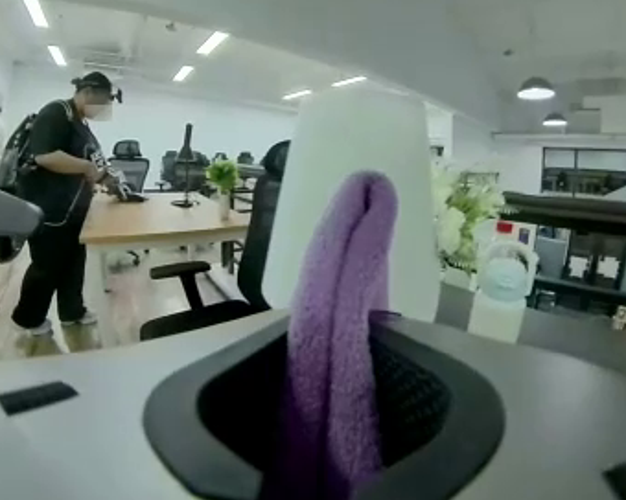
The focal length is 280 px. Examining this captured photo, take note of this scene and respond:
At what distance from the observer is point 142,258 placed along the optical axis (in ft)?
8.885

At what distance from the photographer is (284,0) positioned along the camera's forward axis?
1.793 meters

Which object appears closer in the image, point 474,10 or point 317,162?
point 317,162

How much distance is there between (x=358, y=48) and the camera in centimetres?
243.0

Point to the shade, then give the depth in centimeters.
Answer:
[358, 125], 18.0 centimeters

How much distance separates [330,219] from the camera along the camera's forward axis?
0.334ft

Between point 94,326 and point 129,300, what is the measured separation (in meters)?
0.382

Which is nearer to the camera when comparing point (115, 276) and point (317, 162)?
point (317, 162)

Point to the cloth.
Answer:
(339, 329)

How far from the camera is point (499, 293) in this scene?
1.250 ft

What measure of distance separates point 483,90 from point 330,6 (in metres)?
3.899

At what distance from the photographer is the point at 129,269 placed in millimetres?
2415

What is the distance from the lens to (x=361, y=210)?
102 millimetres

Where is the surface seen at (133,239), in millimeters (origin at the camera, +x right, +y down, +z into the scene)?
(-712, -8, 1026)

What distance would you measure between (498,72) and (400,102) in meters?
5.682

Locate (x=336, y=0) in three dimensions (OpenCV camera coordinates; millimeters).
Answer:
(204, -2431, 2013)

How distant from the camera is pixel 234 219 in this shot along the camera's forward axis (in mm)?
1426

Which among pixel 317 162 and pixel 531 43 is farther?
pixel 531 43

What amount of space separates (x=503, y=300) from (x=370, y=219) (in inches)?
15.60
